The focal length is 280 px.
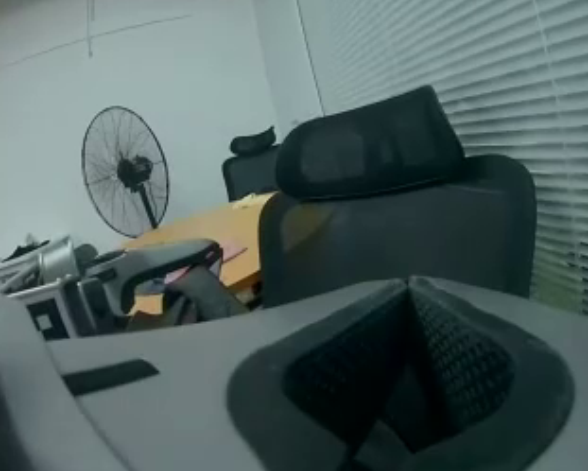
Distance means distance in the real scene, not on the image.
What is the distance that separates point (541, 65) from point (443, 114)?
155 millimetres

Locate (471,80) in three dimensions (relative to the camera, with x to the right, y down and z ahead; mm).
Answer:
(269, -237, 341)

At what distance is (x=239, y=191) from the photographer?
1891 millimetres

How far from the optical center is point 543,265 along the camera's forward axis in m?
0.374

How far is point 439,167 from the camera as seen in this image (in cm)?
36.6

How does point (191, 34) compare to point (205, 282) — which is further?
point (191, 34)

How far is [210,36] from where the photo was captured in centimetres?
186.9

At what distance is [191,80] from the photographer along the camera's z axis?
1957 millimetres

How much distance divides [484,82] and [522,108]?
80 millimetres

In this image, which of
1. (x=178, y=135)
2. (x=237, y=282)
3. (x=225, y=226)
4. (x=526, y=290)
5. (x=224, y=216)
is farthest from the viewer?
(x=178, y=135)

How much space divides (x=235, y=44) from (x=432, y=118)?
2.053 metres

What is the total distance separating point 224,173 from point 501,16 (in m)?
1.853

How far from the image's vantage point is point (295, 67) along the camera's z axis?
3.836 feet

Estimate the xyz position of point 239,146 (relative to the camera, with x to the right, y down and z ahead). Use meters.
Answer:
(-0.371, -0.545, 1.880)

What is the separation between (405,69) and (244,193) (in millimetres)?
1481

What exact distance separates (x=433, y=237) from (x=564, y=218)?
0.666ft

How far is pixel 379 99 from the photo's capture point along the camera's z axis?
640 millimetres

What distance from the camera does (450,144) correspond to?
332mm

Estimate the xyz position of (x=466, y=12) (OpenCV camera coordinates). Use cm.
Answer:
(23.8, -33.1, 28.5)

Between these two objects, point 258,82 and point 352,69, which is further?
point 258,82

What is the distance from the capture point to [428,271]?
399mm

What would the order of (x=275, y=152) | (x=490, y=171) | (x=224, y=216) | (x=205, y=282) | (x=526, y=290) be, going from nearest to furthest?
(x=205, y=282) < (x=526, y=290) < (x=490, y=171) < (x=224, y=216) < (x=275, y=152)

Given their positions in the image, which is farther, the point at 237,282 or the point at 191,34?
the point at 191,34
